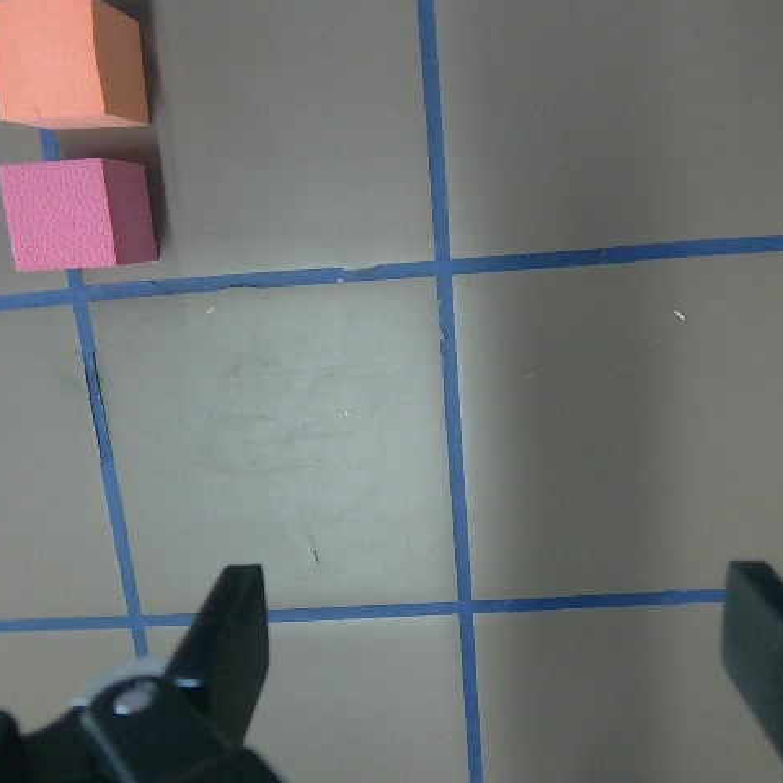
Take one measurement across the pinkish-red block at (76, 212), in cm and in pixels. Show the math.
Physical span ≈ 5.9 cm
Edges: (73, 160), (81, 267)
Apparent span = sqrt((81 - 73)^2 + (267 - 160)^2) = 107 px
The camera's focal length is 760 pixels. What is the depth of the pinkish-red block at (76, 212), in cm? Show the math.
Depth = focal length * physical span / apparent span = 760 * 5.9 / 107 = 41.9 cm
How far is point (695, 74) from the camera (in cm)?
45.2
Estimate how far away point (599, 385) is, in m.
0.498
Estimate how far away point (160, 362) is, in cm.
50.8
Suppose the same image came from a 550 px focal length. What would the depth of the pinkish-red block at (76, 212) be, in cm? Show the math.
Depth = focal length * physical span / apparent span = 550 * 5.9 / 107 = 30.3 cm
